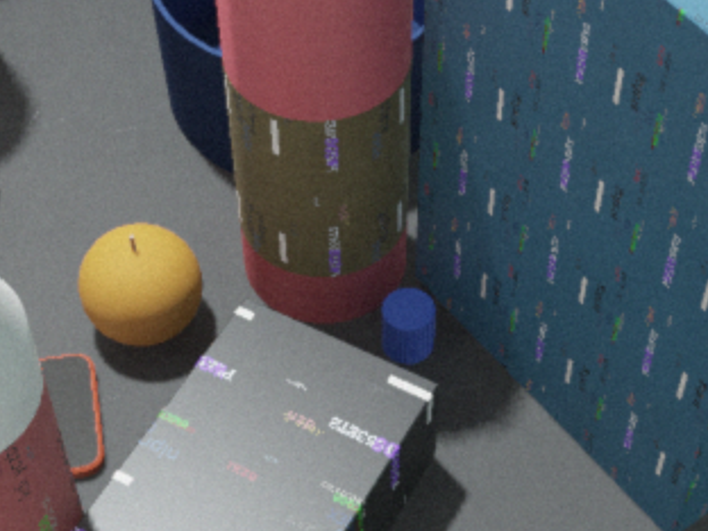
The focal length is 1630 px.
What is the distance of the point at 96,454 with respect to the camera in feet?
2.64

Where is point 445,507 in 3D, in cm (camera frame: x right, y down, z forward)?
(4.5, 11.8, 79.5)

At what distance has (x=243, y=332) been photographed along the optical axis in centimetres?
78.0

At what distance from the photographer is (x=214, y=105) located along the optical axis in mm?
888

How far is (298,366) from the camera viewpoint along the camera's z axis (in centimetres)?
76.8

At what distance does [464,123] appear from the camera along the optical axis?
0.75 meters

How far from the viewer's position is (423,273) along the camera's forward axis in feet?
2.86

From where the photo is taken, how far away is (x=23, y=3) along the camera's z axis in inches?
39.96

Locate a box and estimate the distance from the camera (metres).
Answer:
[631,137], 0.640 metres

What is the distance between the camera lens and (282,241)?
32.16 inches
